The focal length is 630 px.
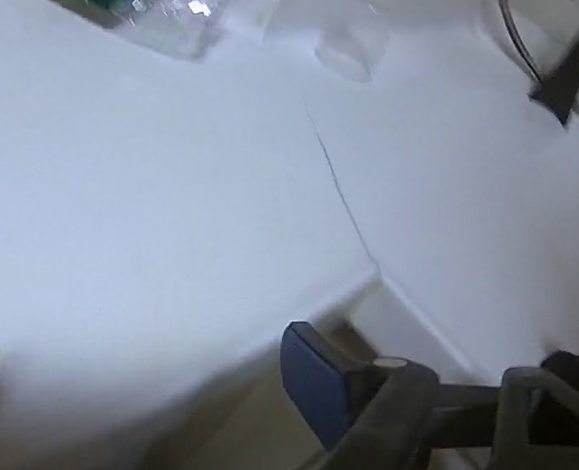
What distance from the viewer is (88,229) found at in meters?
0.261

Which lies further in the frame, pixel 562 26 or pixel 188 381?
pixel 562 26

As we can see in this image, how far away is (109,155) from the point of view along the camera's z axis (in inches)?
11.90

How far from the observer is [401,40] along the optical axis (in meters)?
0.626

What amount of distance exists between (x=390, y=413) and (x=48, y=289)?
177 millimetres

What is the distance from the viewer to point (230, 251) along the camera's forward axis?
0.293m

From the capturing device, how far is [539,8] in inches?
31.23

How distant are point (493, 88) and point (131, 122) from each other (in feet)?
1.510

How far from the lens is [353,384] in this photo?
109 millimetres

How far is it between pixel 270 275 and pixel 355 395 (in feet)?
0.610

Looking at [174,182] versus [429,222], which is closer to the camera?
[174,182]

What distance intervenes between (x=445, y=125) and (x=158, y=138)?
0.275 meters

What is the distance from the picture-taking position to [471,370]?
1.022ft

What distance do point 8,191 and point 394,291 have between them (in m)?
0.197

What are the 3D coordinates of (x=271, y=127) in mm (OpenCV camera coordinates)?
(-11, -67, 388)

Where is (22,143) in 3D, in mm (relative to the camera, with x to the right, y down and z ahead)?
(-127, -44, 280)

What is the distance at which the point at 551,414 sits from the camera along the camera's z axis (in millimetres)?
93

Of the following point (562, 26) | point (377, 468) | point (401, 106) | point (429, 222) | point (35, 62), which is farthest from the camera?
point (562, 26)

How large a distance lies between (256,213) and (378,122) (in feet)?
0.584

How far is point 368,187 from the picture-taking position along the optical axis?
15.29 inches

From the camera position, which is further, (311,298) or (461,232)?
(461,232)

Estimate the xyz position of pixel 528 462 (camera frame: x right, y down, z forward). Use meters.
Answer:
(0.032, 0.029, 0.073)

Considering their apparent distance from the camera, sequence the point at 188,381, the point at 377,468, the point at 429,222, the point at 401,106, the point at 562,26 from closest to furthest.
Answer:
the point at 377,468 < the point at 188,381 < the point at 429,222 < the point at 401,106 < the point at 562,26
